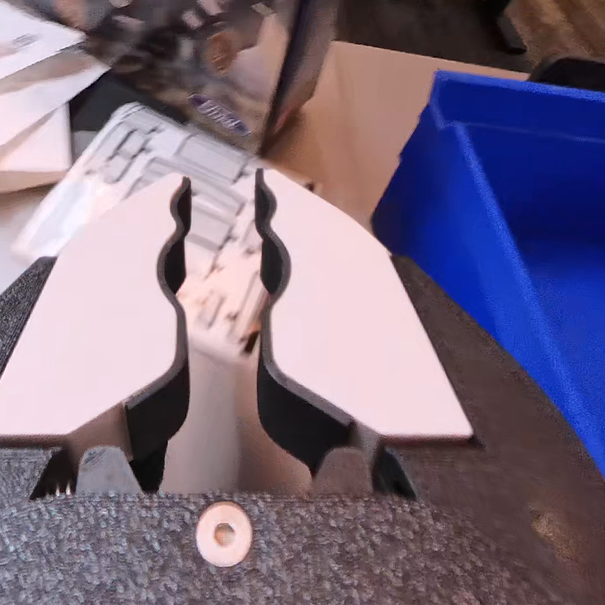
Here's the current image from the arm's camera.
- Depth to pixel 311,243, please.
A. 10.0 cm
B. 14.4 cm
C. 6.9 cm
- A. 10.0 cm
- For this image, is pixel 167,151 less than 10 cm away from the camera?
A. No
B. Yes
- A. No
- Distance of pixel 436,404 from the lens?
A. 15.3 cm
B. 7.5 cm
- B. 7.5 cm
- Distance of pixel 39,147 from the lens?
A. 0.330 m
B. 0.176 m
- B. 0.176 m
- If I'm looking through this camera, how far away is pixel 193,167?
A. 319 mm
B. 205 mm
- B. 205 mm
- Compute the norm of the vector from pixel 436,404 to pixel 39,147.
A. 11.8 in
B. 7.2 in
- B. 7.2 in
